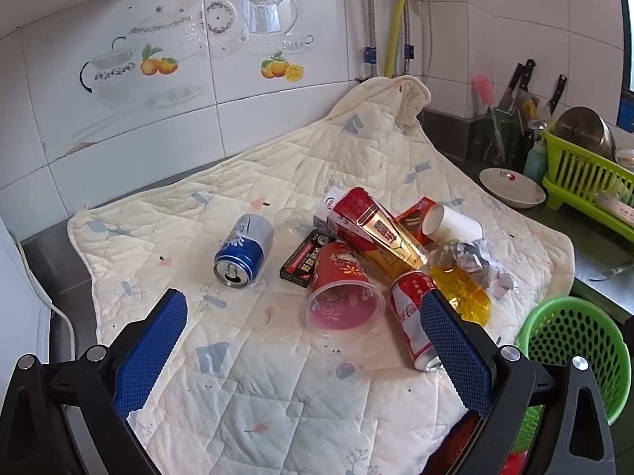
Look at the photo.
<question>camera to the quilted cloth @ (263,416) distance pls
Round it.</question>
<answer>approx. 24 centimeters</answer>
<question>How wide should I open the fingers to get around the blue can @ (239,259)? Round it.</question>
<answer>approx. 6 centimeters</answer>
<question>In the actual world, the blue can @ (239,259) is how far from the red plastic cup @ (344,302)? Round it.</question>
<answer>approx. 15 centimeters</answer>
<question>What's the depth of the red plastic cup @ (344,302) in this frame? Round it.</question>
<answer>approx. 37 centimeters</answer>
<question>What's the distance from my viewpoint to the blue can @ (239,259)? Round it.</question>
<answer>approx. 38 centimeters</answer>
